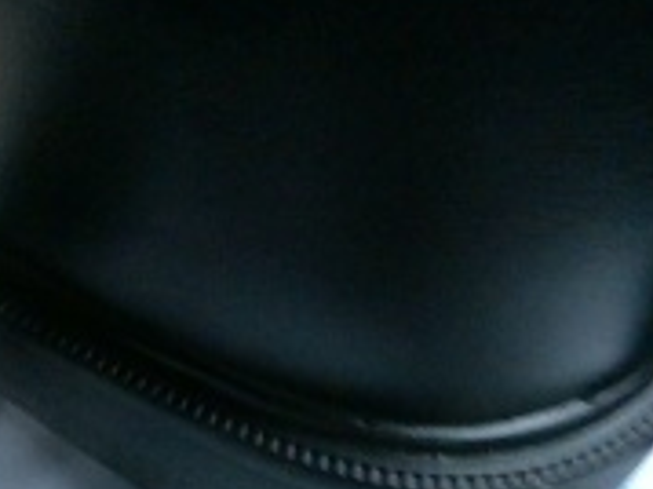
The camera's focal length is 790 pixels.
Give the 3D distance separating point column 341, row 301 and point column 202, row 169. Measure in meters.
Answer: 0.017 meters
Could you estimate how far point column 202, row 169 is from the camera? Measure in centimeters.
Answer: 6.1 centimeters
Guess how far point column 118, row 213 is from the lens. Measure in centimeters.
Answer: 6.9 centimeters
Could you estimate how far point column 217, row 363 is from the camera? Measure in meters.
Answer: 0.080 meters
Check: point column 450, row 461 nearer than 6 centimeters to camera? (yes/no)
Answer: no
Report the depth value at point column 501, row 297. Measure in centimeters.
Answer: 6.7 centimeters
